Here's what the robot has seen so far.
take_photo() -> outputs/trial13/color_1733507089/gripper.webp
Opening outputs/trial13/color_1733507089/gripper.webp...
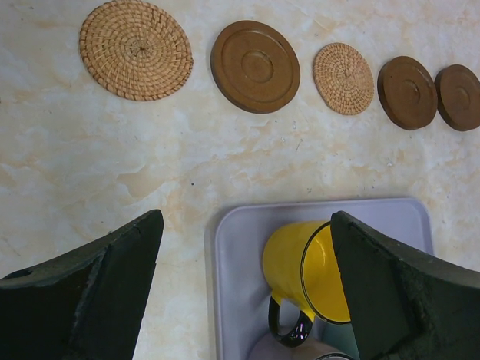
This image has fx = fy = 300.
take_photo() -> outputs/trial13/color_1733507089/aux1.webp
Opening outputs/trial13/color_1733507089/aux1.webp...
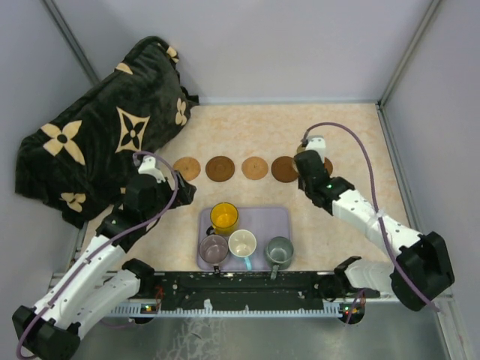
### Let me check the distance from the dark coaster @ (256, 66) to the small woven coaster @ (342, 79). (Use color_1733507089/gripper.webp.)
126 mm

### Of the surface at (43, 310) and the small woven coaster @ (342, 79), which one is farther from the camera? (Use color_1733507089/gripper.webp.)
the small woven coaster @ (342, 79)

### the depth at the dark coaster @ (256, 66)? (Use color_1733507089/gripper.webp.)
346 mm

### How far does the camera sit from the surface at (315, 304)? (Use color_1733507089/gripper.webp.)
275 mm

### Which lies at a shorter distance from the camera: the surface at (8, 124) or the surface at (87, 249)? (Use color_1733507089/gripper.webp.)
the surface at (87, 249)

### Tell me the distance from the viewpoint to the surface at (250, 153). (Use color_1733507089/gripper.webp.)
335 mm

